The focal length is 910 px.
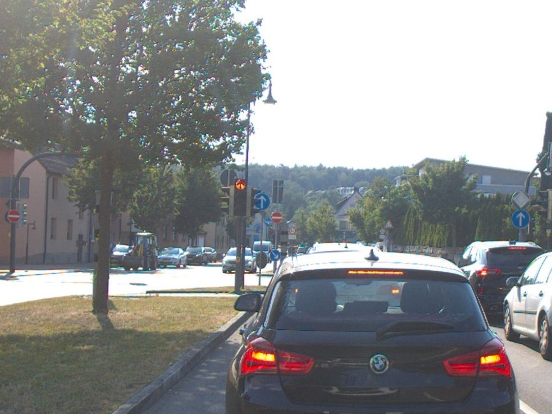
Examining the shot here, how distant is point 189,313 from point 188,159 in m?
3.56

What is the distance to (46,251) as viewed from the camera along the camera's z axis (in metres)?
62.4

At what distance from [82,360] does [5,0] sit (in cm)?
508

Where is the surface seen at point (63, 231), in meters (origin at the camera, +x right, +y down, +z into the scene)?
(-15.03, 1.69, 65.54)

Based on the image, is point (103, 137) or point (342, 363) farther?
point (103, 137)

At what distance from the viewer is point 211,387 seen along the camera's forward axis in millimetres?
9591

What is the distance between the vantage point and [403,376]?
189 inches

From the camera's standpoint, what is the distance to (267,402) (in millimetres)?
4810

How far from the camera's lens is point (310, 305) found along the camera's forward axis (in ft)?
17.1

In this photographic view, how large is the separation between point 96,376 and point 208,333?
494 cm

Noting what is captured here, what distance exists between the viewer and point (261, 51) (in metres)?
17.3

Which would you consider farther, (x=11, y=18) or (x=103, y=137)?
(x=103, y=137)

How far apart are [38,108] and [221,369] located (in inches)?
246

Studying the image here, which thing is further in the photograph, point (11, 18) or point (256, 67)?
point (256, 67)

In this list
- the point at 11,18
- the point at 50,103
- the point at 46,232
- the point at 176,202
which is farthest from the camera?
the point at 176,202

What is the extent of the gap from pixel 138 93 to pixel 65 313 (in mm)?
5279

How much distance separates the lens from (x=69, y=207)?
219 feet

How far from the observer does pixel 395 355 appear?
4855mm

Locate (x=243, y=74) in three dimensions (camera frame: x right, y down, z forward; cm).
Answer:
(-59, -231, 1686)

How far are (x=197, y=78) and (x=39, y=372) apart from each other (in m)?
9.41

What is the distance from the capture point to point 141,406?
26.0 feet

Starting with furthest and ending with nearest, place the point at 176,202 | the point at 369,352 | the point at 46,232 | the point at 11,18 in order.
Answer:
the point at 176,202 → the point at 46,232 → the point at 11,18 → the point at 369,352

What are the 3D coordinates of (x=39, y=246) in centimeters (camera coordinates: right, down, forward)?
(-1585, 258, 6197)
